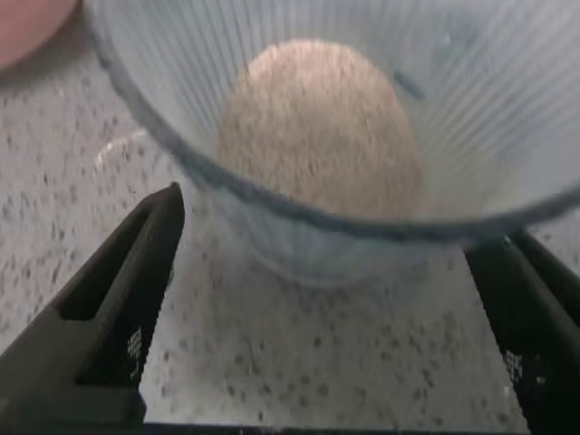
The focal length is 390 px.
<question>What's the distance to the point at <102, 92> from the camera position? Roughly is fine.</question>
<answer>170 millimetres</answer>
<question>Quick one: depth of the point at <128, 114>? Roughly is fine.</question>
<answer>167 millimetres</answer>
<question>What's the camera depth reading for the point at <522, 347>? Roughly is fine.</question>
<answer>88 millimetres</answer>
